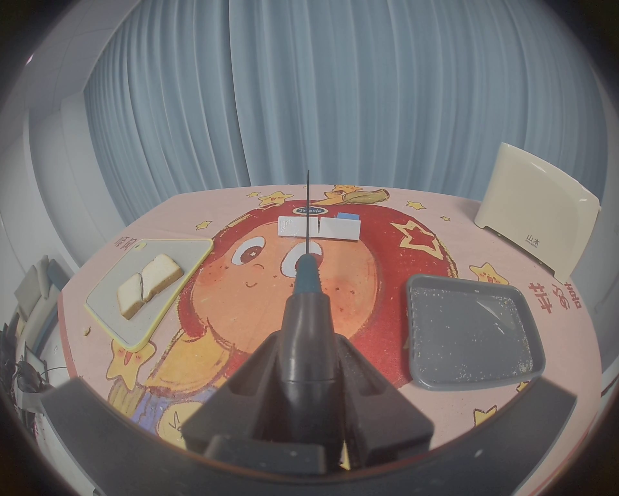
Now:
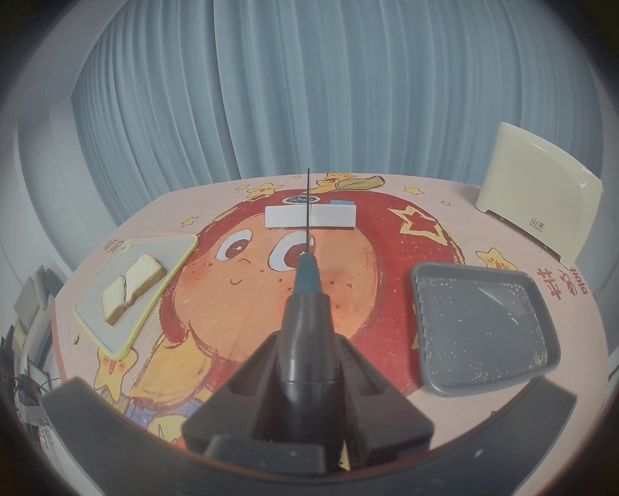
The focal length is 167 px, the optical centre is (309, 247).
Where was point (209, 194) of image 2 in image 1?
[221, 199]
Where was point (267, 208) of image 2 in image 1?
[279, 218]
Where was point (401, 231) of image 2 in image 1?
[401, 244]
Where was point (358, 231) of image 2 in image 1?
[362, 243]
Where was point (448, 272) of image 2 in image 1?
[440, 284]
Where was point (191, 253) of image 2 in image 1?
[208, 256]
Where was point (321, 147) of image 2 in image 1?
[330, 156]
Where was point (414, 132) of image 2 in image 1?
[420, 145]
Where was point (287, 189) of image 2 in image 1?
[296, 199]
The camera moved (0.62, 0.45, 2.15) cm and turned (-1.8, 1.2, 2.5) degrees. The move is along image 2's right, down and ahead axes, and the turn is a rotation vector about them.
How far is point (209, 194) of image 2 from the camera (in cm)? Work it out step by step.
Match in image 1: (221, 199)
Lens distortion: too large to triangulate
Depth by eye ≈ 37.9 cm
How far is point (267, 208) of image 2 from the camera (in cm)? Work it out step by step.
Match in image 1: (279, 218)
Lens distortion: small
Without the rotation = (279, 218) rotated by (1.8, -1.2, -2.5) degrees = (274, 214)
Shift in x = 274 − 267 = 7 px, too small to triangulate
Depth by eye ≈ 20.7 cm
